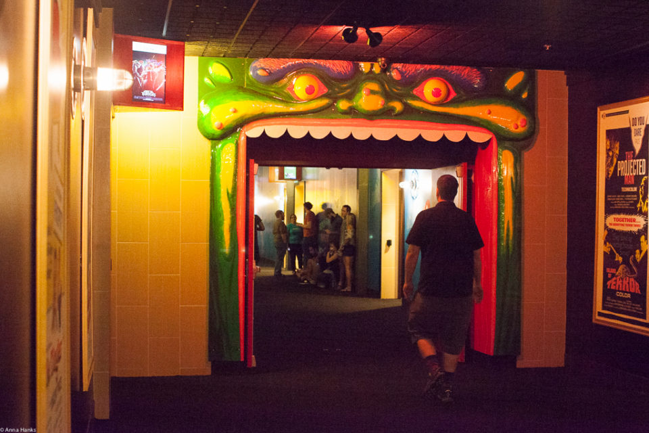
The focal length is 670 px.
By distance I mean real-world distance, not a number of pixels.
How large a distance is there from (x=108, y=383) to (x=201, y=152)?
232 cm

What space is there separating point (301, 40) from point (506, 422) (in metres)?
3.39

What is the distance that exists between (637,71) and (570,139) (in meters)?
0.95

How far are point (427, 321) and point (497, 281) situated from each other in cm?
165

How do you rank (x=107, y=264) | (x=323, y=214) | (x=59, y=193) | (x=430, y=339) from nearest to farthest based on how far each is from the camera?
(x=59, y=193)
(x=107, y=264)
(x=430, y=339)
(x=323, y=214)

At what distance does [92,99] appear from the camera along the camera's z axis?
405 centimetres

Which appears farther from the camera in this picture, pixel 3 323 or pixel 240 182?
pixel 240 182

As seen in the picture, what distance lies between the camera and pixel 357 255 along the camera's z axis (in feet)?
41.6

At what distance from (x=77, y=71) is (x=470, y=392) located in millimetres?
3996

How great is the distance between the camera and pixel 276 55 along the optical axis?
6082mm

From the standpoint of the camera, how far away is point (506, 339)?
6.46m

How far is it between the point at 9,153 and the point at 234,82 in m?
4.46

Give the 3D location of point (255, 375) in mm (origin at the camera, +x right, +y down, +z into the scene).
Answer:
(-623, 1424, 6020)

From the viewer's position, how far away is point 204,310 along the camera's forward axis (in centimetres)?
604

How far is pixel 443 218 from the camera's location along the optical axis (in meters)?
5.00

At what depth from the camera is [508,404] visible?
16.8 ft

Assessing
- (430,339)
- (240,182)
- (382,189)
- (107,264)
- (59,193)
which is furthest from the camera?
(382,189)

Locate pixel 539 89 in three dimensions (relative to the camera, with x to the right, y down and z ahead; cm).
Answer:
(207, -123, 648)

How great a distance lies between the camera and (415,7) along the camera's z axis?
15.5ft

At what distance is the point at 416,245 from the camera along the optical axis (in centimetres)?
509

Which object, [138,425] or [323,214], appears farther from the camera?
[323,214]

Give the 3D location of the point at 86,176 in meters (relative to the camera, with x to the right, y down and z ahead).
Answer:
(-1.32, -0.22, 3.70)
